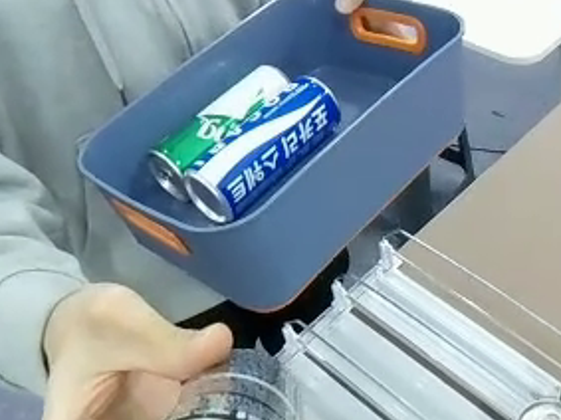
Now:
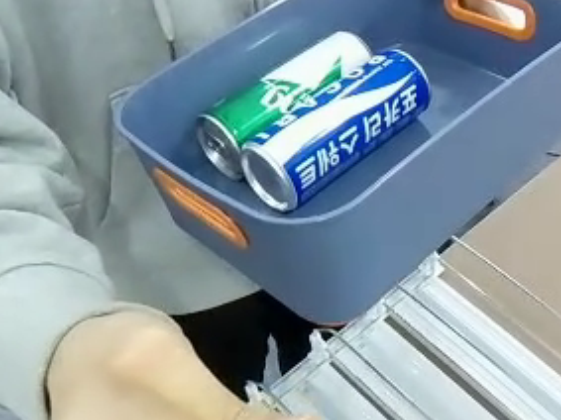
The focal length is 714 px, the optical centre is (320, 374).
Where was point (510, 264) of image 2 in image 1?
[461, 252]
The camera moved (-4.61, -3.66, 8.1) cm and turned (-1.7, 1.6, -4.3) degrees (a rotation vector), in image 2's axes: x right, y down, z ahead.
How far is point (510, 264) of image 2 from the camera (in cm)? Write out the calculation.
Same point in image 1: (461, 252)
Lens distortion: too large to triangulate
Depth: about 71.3 cm
